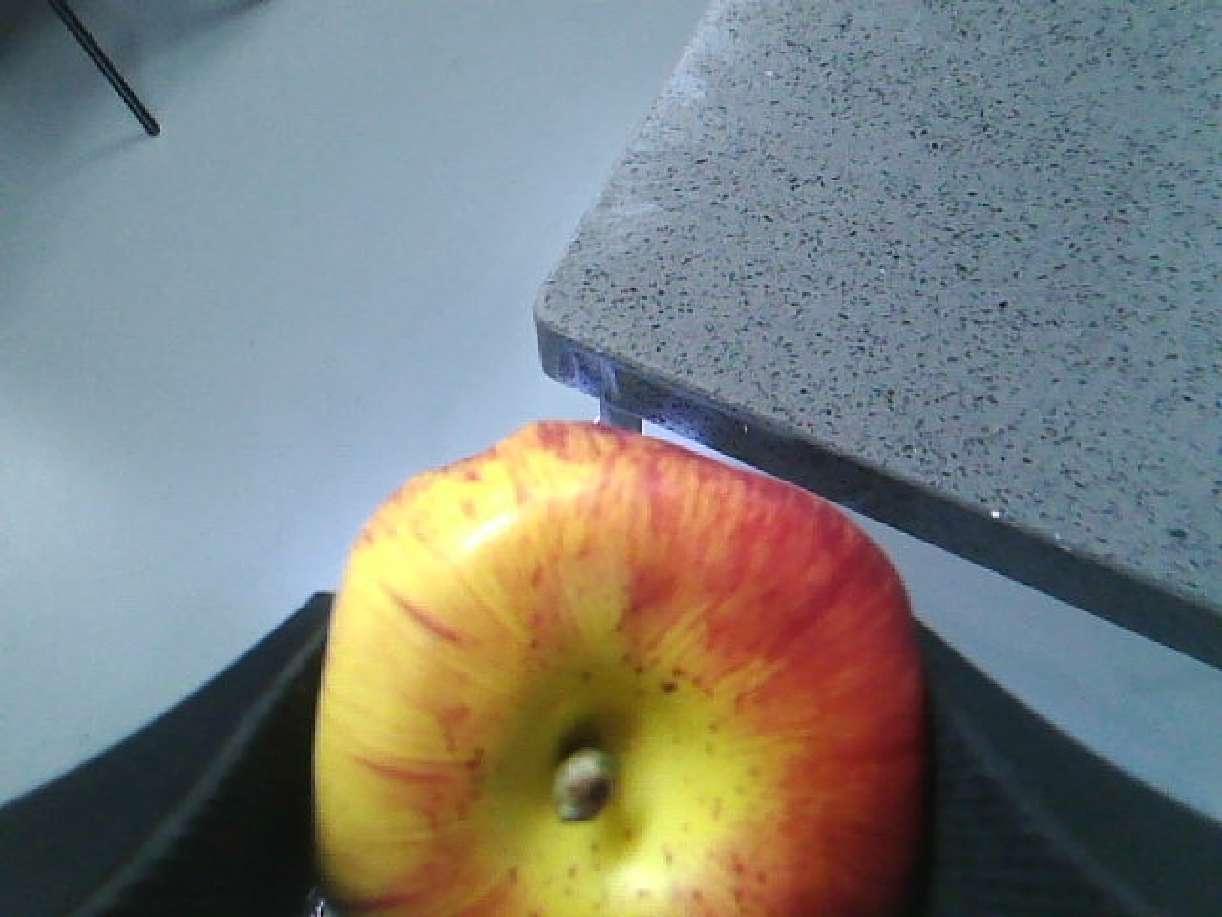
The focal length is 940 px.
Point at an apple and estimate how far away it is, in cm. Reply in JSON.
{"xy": [621, 669], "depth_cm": 9.1}
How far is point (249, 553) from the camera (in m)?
1.17
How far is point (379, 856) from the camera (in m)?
0.09
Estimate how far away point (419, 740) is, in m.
0.09
